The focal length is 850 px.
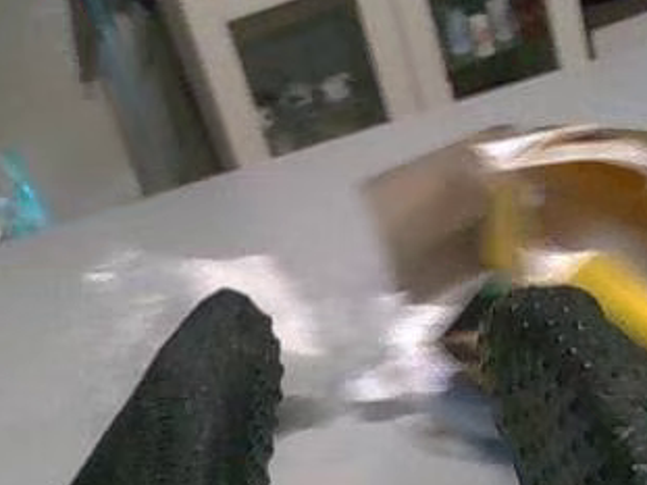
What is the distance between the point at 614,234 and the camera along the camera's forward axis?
23.1 centimetres

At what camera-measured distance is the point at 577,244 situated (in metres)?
0.230

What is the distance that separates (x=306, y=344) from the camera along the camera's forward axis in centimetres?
30.7

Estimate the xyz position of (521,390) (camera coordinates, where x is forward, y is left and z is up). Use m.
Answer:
(0.090, -0.021, -0.016)

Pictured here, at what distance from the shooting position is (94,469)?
69 mm

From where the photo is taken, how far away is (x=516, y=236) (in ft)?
0.746

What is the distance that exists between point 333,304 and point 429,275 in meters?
0.060

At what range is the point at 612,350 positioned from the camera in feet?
0.258

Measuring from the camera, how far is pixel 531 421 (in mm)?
87

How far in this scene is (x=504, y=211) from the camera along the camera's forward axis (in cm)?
23.1

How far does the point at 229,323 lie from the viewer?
0.091 metres

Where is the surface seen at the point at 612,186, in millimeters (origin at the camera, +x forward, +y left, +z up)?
(231, -79, 15)

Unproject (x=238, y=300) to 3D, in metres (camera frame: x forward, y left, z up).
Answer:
(0.099, 0.010, -0.007)
